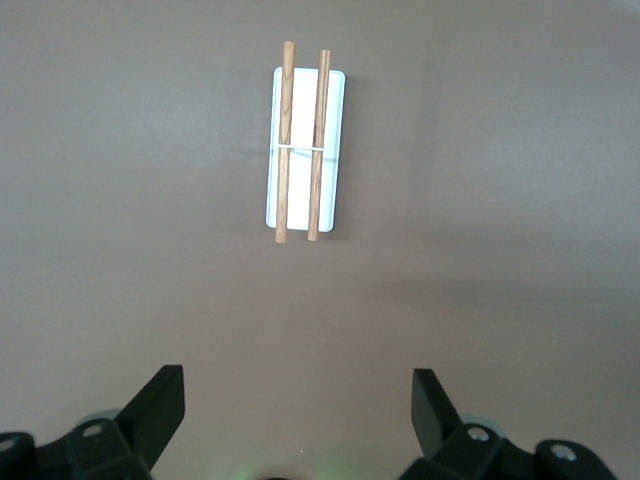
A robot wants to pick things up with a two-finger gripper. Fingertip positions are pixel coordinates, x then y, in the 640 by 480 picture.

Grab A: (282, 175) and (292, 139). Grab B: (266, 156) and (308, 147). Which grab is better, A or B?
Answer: B

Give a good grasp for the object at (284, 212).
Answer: [[273, 146], [302, 148]]

